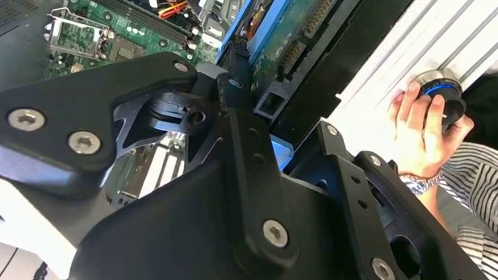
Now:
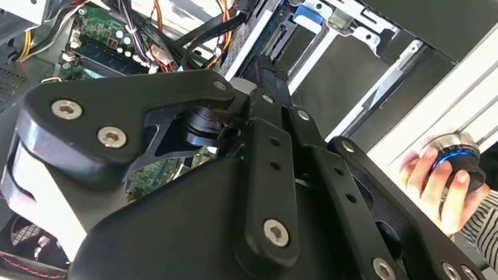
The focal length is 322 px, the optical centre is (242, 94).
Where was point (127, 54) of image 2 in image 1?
out of view
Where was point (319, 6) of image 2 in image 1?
out of view
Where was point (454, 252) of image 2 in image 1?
on the gripper
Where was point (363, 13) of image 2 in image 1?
out of view
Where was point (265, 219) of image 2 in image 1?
on the gripper
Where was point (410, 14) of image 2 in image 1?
out of view
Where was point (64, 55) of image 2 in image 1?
out of view
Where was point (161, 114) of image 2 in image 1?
on the gripper
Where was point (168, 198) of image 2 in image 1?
on the gripper
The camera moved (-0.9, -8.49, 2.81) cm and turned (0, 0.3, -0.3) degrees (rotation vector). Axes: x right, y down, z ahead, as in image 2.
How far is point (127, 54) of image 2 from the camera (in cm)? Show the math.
In image 1: out of view, so can't triangulate
Depth ≈ 34.1 cm
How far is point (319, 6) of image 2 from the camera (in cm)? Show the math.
In image 1: out of view, so can't triangulate
Depth ≈ 18.1 cm
